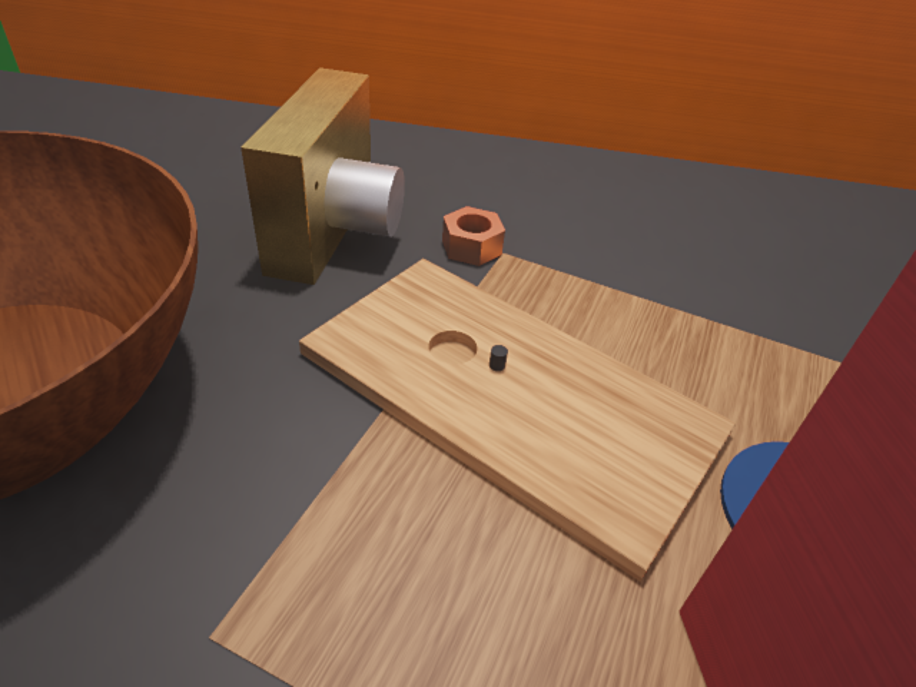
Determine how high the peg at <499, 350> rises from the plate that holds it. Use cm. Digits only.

1.1

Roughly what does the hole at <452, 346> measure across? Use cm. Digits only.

2.8

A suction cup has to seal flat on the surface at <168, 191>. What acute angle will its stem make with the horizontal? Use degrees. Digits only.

10

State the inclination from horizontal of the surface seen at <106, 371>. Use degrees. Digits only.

81

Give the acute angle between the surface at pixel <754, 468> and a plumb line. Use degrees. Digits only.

90

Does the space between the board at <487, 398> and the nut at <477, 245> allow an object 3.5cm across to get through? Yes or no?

no

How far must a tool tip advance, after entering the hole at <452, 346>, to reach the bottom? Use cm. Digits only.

0.9

